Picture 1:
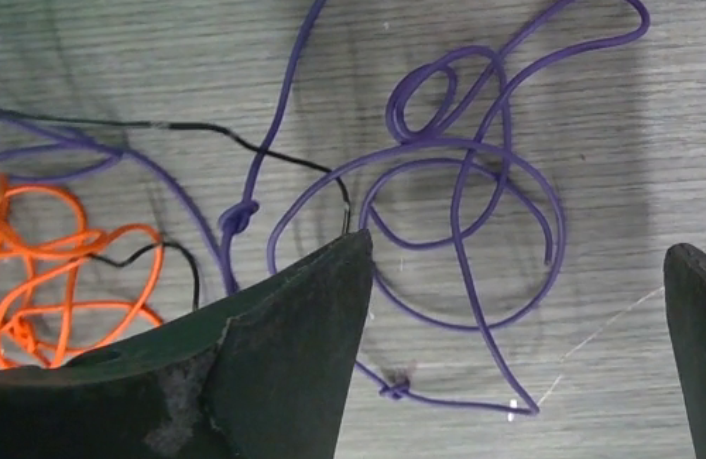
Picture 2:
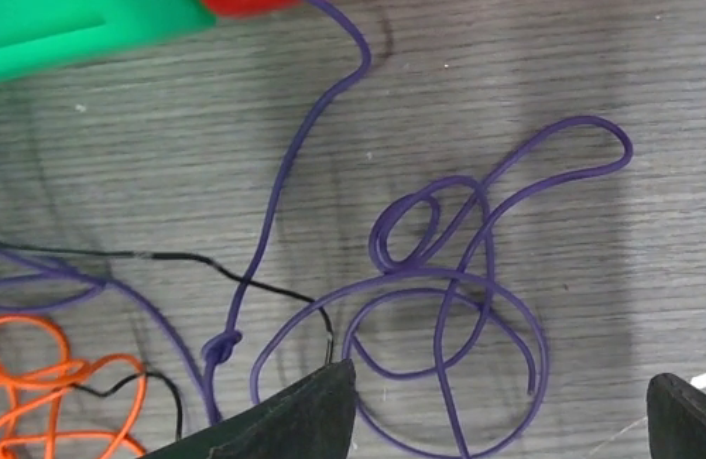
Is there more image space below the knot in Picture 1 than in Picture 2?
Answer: Yes.
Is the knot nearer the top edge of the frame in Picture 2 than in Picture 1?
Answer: No.
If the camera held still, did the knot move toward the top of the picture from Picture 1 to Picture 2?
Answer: No.
